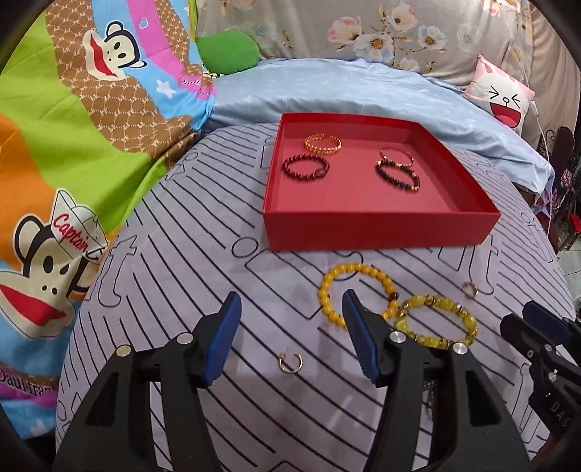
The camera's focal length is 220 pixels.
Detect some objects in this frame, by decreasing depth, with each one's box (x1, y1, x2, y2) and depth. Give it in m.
1. gold bracelet: [304, 133, 342, 155]; 0.321 m
2. dark red bead bracelet: [282, 154, 330, 181]; 0.275 m
3. red open box: [263, 113, 500, 251]; 0.239 m
4. gold bracelet: [393, 295, 479, 349]; 0.139 m

